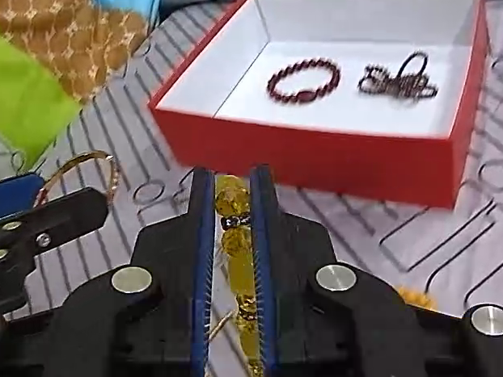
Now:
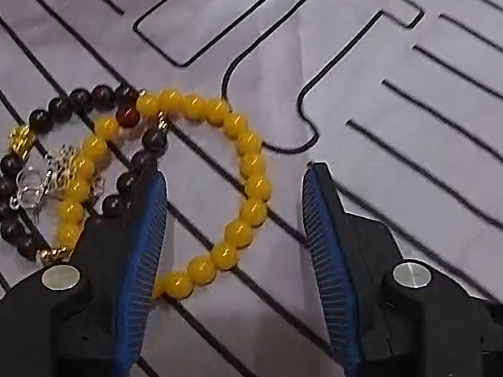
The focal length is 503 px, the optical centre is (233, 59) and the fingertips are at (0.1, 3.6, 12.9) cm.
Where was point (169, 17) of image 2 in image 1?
[401, 239]
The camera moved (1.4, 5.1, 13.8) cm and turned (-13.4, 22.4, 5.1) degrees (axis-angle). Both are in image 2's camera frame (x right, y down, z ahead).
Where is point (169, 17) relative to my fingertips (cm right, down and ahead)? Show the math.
Same point in image 1: (401, 239)
Lens distortion: too large to triangulate
Depth ≈ 18.6 cm
Right of the camera = (x - centre x) · depth / focal length = (169 - 233) · 18.6 / 503 = -2.4 cm
Down from the camera = (y - centre y) · depth / focal length = (17 - 59) · 18.6 / 503 = -1.6 cm
Offset = (right, down, depth) - fingertips = (-2.4, -1.6, 18.6) - (0.1, 3.6, 12.9) = (-2.5, -5.2, 5.7) cm
Between the fingers? no
